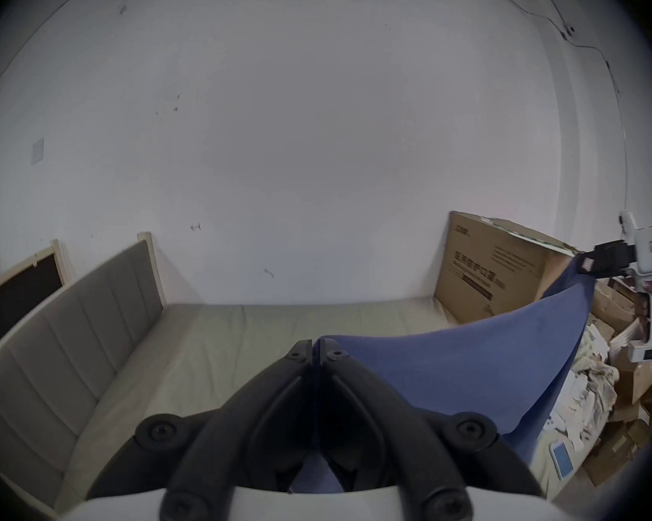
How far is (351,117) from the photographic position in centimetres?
80.4

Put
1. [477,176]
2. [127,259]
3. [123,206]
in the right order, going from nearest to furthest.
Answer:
[127,259] → [123,206] → [477,176]

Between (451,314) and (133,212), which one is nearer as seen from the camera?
(133,212)

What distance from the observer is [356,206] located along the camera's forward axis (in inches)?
37.63

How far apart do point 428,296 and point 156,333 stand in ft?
4.637

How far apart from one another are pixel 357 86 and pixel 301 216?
64.1 cm

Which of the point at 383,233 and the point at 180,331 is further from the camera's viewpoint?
the point at 383,233

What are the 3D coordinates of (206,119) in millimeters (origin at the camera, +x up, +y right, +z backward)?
(589, -497, -709)

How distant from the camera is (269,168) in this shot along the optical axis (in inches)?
33.06

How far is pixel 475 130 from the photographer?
0.872 meters

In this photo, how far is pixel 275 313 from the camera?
1.000 metres

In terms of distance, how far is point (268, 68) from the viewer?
0.668m

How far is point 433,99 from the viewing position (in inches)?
31.42

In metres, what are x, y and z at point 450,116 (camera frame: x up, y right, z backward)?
(0.711, 0.637, -0.836)

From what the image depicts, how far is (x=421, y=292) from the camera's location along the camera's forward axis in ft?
3.914

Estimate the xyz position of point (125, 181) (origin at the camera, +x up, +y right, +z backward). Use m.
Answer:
(0.372, -0.956, -0.719)

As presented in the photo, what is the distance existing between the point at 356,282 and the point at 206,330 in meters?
0.740

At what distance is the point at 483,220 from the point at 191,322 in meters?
1.447

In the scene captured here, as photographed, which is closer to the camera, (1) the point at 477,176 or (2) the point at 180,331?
(2) the point at 180,331

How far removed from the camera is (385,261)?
1.079m

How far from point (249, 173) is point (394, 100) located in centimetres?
72.7

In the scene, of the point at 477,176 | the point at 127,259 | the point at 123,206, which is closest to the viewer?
the point at 127,259

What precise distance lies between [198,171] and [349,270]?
831mm
